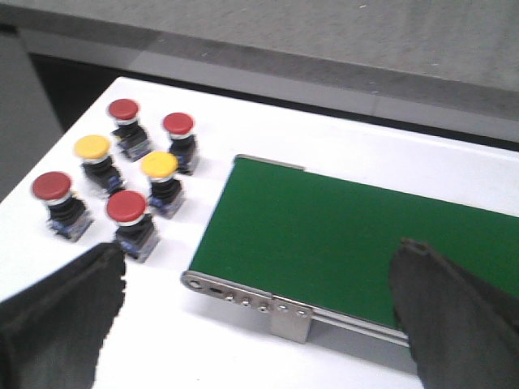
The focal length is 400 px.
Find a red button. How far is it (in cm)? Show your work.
Position in the image: (51, 185)
Endpoints: (32, 186), (70, 186)
Span in pixels = 70 - 32 = 38 px
Physical span ≈ 3.6 cm
Depth = focal length * physical span / span in pixels = 400 * 3.6 / 38 = 37.9 cm
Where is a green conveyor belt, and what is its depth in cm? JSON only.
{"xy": [309, 238], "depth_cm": 37.1}
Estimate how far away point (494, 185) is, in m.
0.52
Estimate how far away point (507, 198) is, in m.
0.51
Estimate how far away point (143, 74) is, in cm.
66.3
